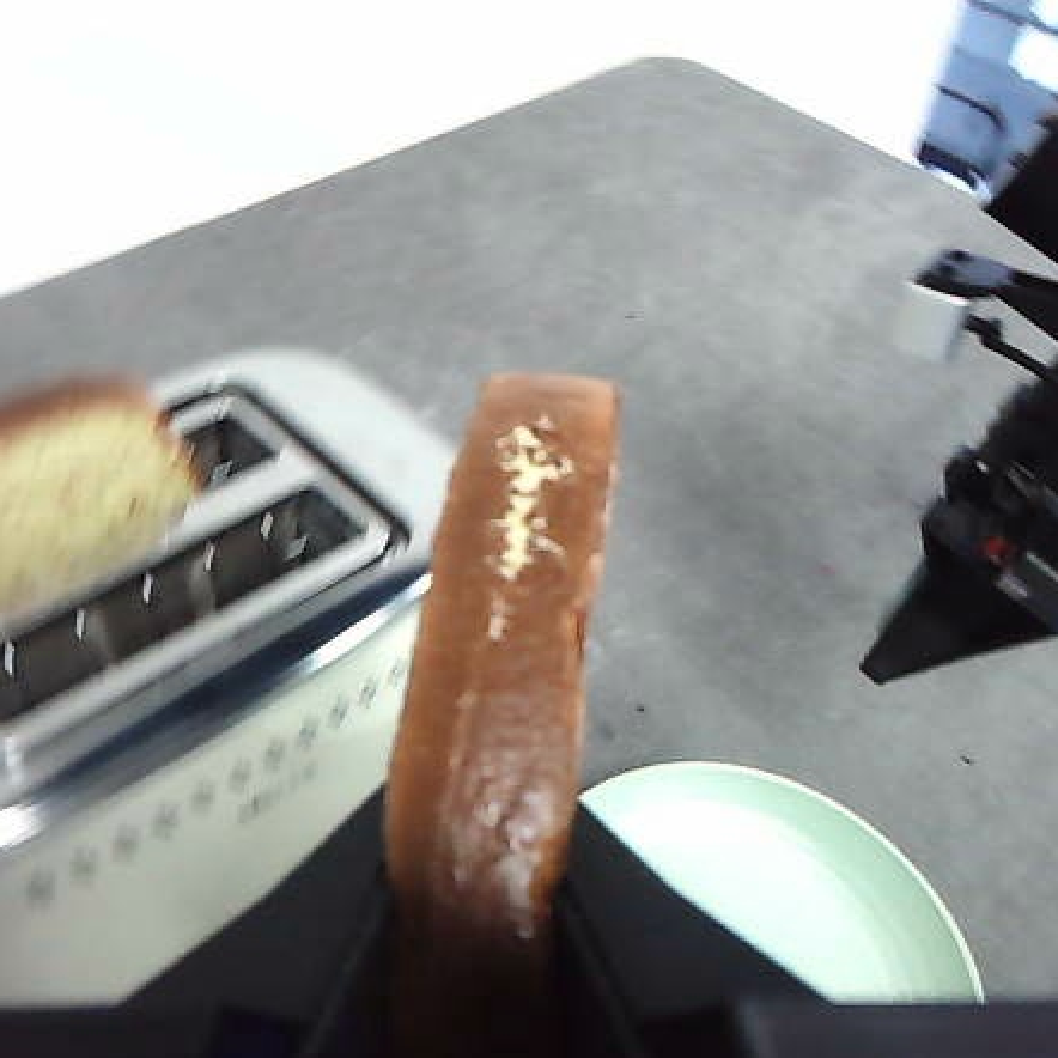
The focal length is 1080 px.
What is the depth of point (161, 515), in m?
0.392
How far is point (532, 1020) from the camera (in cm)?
9.5
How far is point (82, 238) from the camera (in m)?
0.786
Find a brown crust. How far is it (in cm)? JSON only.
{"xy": [503, 647], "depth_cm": 9.7}
